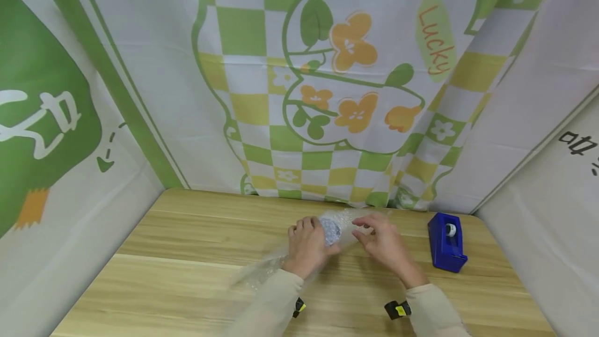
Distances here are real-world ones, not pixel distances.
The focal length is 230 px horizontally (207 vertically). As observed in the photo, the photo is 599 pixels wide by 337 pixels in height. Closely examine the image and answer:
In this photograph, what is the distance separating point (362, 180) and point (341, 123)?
219 mm

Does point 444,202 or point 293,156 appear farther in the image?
point 444,202

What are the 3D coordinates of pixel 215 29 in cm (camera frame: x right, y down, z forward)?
(-14.1, -23.8, 35.5)

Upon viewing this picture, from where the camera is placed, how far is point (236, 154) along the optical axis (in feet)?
1.932

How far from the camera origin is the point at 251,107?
1.480ft

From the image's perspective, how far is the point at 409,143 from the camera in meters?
0.603

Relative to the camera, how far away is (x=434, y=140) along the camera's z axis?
21.88 inches

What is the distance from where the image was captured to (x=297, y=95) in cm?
43.5

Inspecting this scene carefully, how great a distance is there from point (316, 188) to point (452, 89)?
16.80 inches

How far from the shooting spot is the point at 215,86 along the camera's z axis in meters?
0.422

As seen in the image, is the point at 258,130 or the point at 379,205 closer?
the point at 258,130

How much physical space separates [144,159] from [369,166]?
0.598 metres

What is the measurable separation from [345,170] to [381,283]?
0.306 metres

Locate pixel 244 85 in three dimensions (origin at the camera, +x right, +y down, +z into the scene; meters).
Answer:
(-0.114, -0.168, 0.421)

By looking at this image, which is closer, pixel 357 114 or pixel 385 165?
pixel 357 114

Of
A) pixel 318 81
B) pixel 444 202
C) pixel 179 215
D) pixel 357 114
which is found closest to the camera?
pixel 318 81

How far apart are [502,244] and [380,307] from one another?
429mm

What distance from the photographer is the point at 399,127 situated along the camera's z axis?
19.31 inches

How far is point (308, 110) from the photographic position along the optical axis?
17.76 inches

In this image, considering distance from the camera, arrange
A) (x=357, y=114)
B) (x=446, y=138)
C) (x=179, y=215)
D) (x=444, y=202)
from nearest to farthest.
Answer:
(x=357, y=114), (x=446, y=138), (x=179, y=215), (x=444, y=202)

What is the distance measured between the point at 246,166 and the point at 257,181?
0.076 m

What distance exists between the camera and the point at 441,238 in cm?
59.5

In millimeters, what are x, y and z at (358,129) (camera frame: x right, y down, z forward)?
(110, -91, 483)
